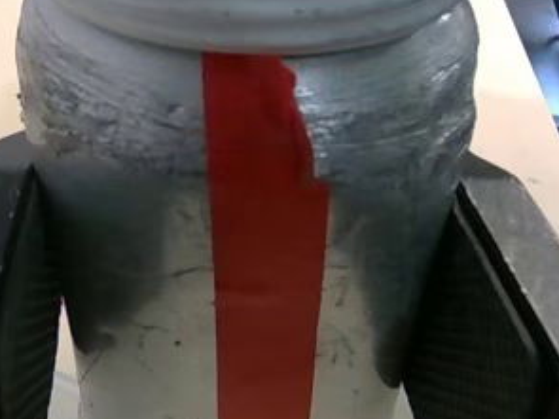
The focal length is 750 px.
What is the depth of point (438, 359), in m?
0.075
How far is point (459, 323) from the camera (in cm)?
7.1
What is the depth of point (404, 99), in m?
0.062
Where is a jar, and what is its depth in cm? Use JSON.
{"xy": [247, 36], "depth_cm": 5.7}
